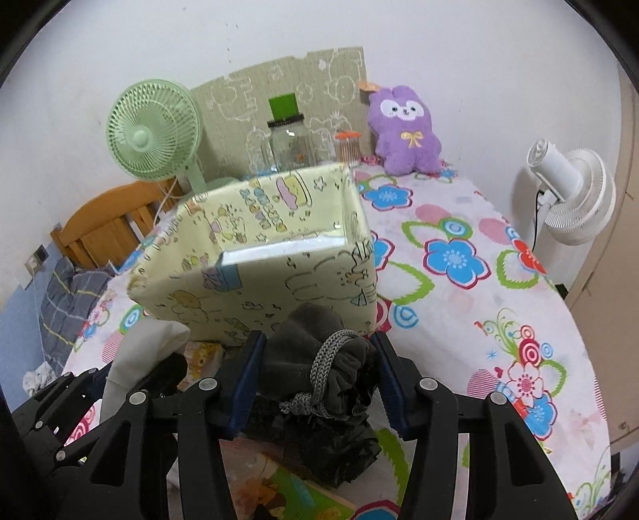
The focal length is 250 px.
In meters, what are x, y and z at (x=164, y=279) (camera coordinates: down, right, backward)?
(0.004, -0.110, -0.152)

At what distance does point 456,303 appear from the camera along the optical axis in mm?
206

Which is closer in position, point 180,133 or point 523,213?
point 180,133

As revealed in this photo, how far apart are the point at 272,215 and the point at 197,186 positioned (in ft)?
1.100

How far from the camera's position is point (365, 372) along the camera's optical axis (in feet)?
0.326

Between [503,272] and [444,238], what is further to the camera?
[444,238]

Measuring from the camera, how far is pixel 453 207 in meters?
0.322

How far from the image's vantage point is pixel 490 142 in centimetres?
46.8

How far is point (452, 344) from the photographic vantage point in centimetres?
17.8

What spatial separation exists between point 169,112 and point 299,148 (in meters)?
0.252

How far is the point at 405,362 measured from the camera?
88 millimetres

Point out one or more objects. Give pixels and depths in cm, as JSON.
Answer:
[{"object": "dark grey drawstring bag", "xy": [320, 360], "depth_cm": 9.5}, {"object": "purple plush toy", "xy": [405, 132], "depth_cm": 38.8}, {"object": "flower-print desk", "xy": [459, 280], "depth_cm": 22.4}]

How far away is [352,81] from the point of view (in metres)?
0.424

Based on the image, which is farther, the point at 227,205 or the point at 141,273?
the point at 227,205

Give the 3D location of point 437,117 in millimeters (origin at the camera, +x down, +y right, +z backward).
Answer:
(-379, 291, -456)

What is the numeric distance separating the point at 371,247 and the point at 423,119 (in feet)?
1.377

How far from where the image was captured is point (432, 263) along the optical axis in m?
0.250

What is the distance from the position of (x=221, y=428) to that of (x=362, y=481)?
0.125m
